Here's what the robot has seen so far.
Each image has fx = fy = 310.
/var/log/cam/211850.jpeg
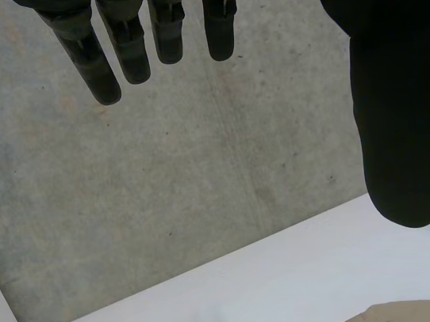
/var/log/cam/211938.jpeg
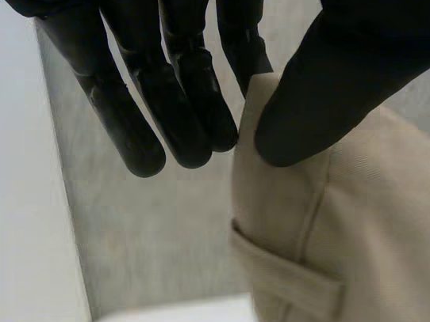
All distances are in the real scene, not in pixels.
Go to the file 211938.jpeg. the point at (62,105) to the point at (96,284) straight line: 35.6 cm
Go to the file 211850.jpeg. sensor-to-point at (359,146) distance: 78.2 cm
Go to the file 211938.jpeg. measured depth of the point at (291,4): 56.7 cm
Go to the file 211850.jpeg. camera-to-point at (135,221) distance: 69.1 cm
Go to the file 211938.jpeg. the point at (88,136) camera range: 60.0 cm
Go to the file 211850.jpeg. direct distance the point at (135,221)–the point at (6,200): 25.8 cm
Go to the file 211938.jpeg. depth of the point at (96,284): 61.8 cm
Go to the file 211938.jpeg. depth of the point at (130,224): 60.7 cm
